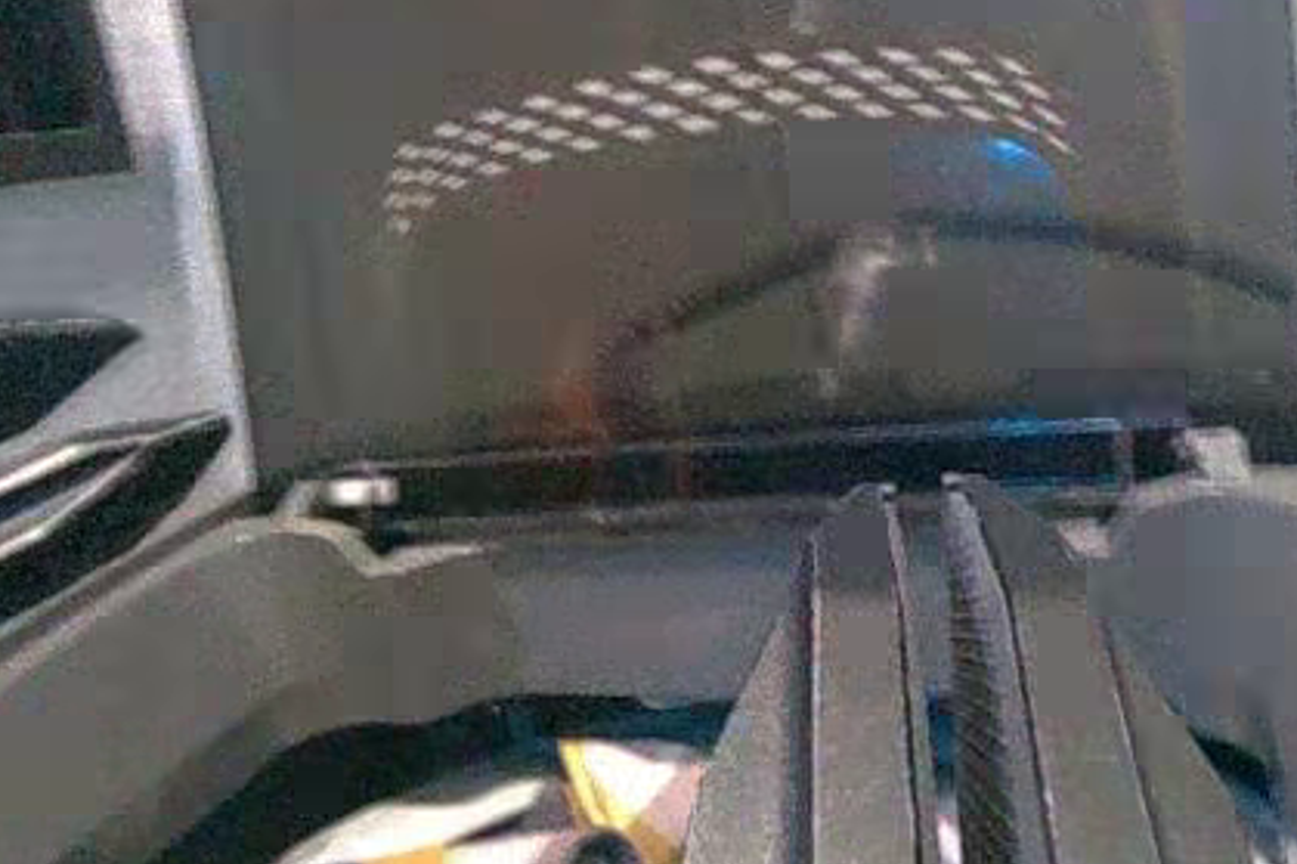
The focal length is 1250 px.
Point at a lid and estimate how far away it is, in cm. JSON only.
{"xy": [766, 35], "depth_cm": 44.4}
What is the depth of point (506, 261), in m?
0.491
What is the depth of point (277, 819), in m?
0.474
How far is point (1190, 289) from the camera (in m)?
0.424
